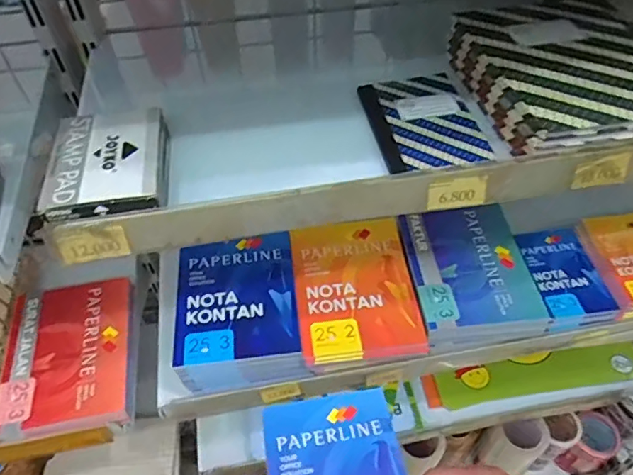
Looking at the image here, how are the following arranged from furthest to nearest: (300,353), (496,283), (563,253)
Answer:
(563,253), (496,283), (300,353)

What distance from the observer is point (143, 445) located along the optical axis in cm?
88.8

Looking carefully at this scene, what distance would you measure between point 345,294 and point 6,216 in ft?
1.361

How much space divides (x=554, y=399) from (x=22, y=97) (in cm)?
103.8

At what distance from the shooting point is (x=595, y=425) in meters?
1.208

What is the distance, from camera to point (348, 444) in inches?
16.56

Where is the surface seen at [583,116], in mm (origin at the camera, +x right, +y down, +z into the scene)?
(221, -100, 426)

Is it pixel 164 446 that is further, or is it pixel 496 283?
pixel 164 446

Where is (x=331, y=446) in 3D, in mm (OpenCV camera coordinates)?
(12, 171, 419)

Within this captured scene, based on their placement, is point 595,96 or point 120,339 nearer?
point 595,96

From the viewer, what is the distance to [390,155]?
1.545ft

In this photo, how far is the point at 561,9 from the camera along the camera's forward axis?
0.541 meters

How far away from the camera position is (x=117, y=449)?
883 millimetres

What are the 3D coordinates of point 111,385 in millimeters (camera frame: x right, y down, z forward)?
(-262, 189, 655)

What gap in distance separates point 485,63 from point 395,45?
16.14 inches

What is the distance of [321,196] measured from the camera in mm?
416

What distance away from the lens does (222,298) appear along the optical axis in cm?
69.2

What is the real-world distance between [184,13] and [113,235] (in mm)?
585

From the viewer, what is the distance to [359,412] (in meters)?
0.437

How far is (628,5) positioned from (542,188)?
0.306 metres

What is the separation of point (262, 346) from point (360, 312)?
13.6 centimetres

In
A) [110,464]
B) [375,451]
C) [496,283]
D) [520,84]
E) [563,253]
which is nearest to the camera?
[375,451]

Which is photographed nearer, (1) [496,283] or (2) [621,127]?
(2) [621,127]
